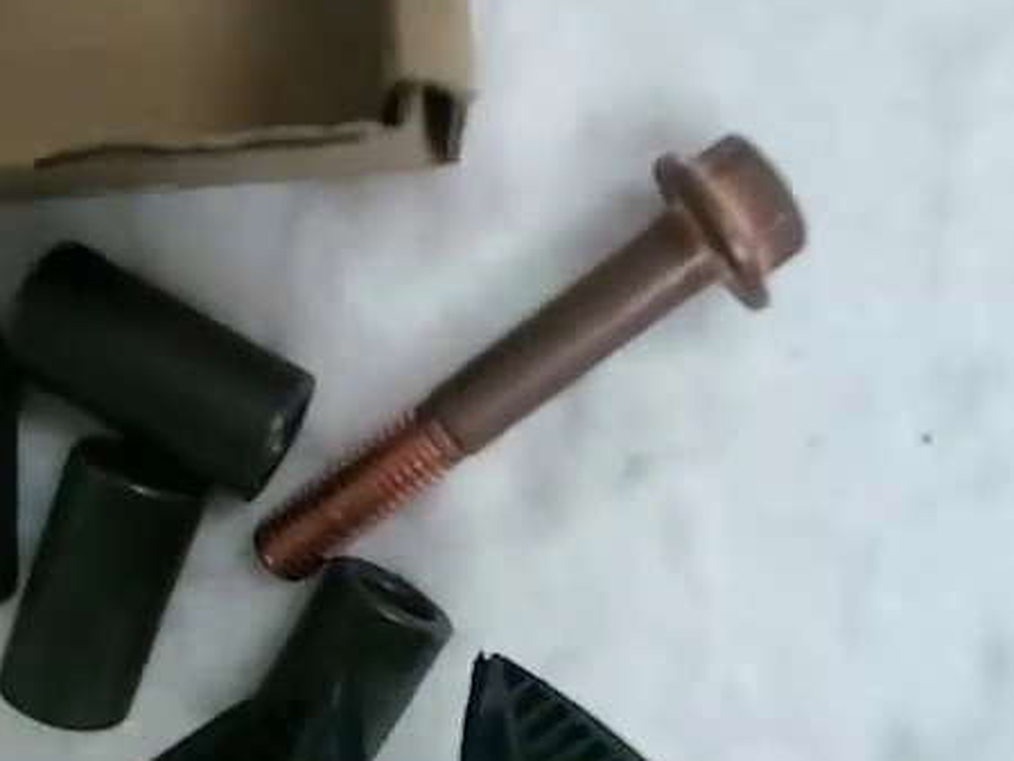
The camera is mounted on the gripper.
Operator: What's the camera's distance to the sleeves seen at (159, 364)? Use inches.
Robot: 4.8 inches
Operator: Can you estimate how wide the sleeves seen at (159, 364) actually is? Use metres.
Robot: 0.017 metres
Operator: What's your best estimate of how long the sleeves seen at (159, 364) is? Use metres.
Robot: 0.036 metres
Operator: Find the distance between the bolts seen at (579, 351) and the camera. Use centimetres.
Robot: 12.3 centimetres
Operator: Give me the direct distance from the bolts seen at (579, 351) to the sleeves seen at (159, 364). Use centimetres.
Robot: 5.0 centimetres
